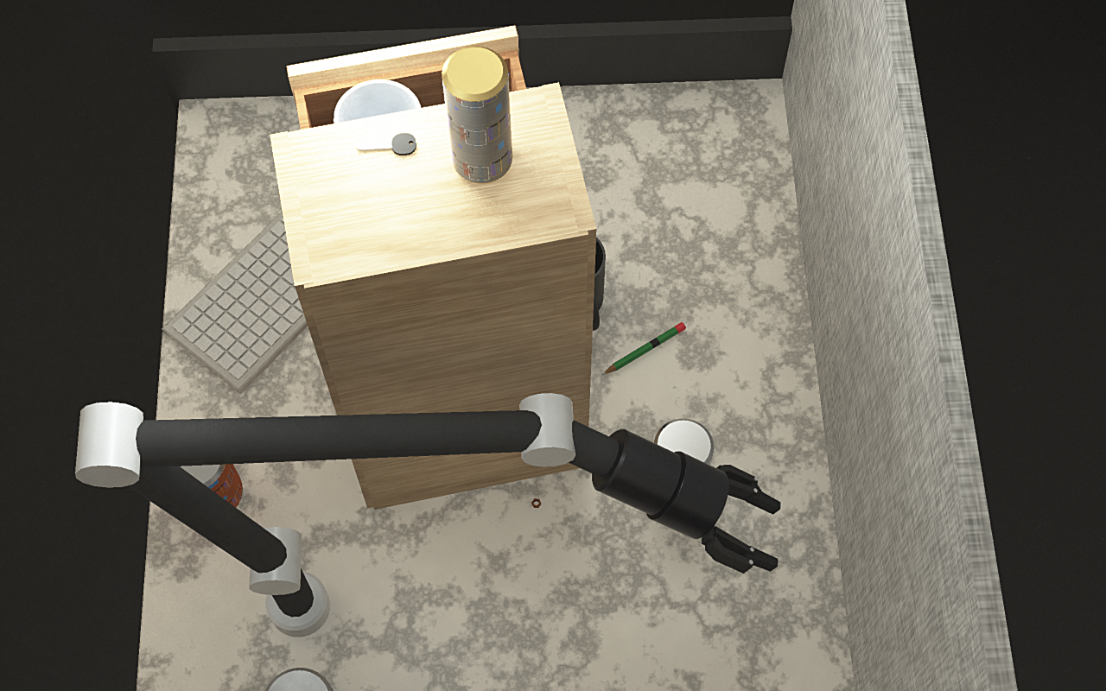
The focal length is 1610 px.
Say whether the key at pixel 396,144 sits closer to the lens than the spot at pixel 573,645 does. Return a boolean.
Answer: True
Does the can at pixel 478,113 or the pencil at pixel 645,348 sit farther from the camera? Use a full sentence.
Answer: Of the can at pixel 478,113 and the pencil at pixel 645,348, the one farther from the camera is the pencil.
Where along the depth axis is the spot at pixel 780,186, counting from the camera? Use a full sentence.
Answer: Seen from the camera, the spot at pixel 780,186 lies at a depth of 2.03 m.
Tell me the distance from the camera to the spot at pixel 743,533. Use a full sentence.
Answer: The z-distance from the camera to the spot at pixel 743,533 is 1.84 m.
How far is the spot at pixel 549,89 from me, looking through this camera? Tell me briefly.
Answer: The spot at pixel 549,89 sits 1.43 m from the camera.
